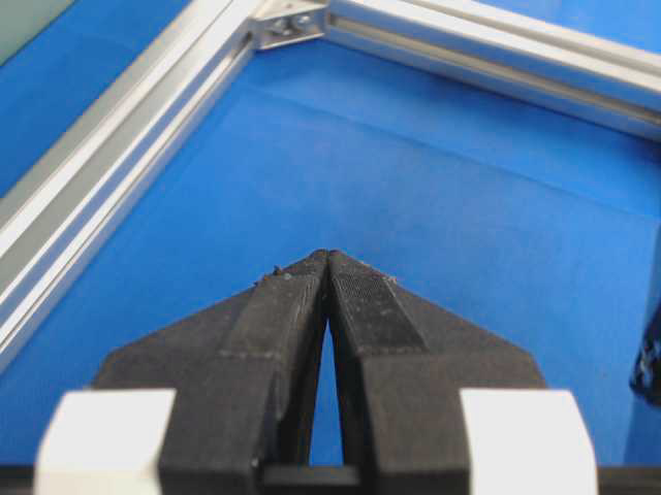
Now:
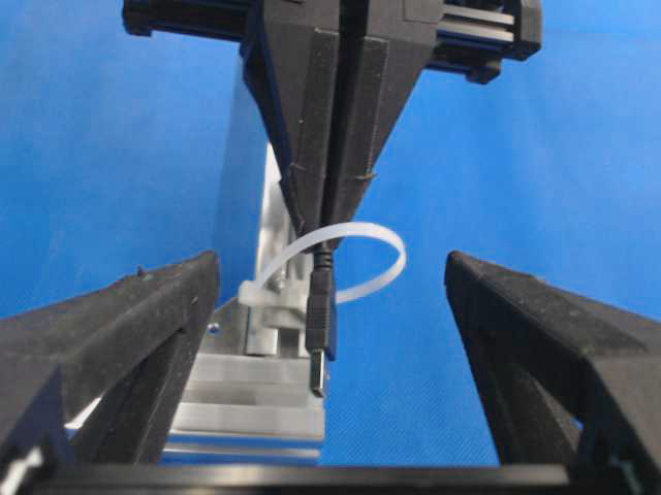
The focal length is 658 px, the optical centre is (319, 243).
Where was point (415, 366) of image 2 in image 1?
out of view
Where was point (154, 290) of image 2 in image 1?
on the gripper
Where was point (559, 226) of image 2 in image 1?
out of view
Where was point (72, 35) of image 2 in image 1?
[434, 210]
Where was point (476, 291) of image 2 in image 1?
on the gripper
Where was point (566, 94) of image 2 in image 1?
out of view
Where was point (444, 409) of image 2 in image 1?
out of view
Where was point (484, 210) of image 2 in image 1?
out of view
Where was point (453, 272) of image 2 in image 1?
on the gripper
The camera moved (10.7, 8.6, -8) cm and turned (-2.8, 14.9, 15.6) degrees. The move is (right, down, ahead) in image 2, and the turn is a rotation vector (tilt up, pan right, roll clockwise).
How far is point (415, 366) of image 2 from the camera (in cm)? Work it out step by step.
Same point in image 1: out of view, so can't triangulate
Depth by eye ≈ 26.8 cm
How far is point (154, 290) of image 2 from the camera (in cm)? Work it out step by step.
Same point in image 1: it moves with the camera, so can't triangulate
Depth by eye ≈ 11.6 cm
